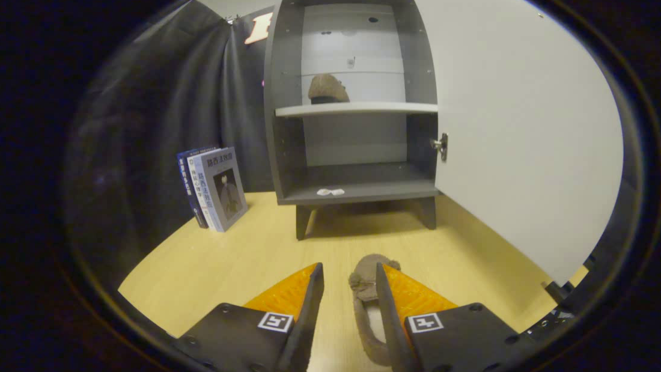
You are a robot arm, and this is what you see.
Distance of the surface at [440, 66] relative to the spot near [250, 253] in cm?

That's roughly 63.0 cm.

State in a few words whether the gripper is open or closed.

open

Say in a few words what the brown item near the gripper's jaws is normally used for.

wearing on a foot

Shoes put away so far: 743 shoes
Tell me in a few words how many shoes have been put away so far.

743 shoes

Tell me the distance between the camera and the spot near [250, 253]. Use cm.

About 41.7 cm from the camera.

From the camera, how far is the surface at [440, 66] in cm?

Maybe 28.0 cm.

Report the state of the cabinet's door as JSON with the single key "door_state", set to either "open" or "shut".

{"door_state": "open"}

